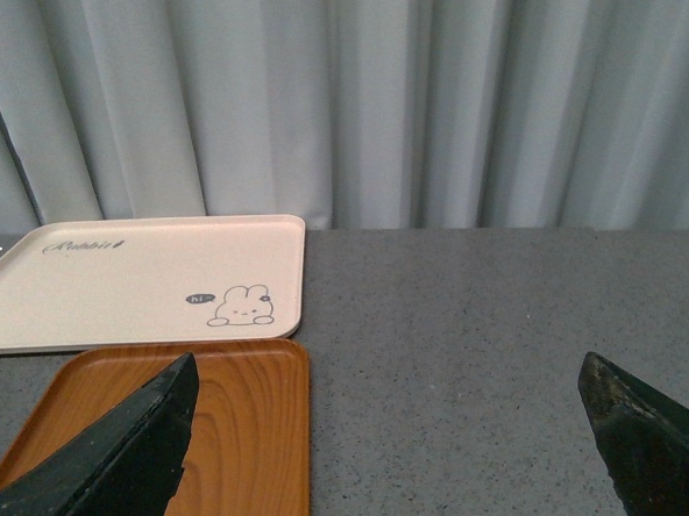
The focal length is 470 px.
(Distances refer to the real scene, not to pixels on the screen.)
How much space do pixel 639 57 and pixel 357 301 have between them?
1.477 feet

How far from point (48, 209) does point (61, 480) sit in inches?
26.49

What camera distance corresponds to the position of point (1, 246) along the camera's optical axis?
2.037ft

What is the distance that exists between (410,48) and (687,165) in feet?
1.35

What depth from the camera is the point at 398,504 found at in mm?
313

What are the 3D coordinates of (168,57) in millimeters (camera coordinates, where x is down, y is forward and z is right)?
(-232, 531, -204)

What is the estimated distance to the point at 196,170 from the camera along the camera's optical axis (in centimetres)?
62.0

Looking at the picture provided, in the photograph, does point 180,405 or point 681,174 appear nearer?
point 180,405

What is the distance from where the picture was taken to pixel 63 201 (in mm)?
621

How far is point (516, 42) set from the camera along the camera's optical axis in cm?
56.7

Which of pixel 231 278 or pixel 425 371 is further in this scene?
pixel 231 278

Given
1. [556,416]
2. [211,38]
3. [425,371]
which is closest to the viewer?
[556,416]

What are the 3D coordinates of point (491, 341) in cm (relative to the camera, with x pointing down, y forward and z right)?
(8.2, 45.5, 14.4)

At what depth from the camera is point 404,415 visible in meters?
0.38

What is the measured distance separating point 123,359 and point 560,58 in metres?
0.58

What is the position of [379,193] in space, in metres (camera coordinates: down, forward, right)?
(-0.089, 0.639, 0.049)

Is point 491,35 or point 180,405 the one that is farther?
point 491,35

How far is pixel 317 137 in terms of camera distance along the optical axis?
593 millimetres

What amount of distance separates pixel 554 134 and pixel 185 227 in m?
0.51

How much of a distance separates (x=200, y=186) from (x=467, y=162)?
0.36m

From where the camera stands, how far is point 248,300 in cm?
51.3

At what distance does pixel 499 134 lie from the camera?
62.4 centimetres

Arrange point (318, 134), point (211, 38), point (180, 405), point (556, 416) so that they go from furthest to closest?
point (318, 134) → point (211, 38) → point (556, 416) → point (180, 405)
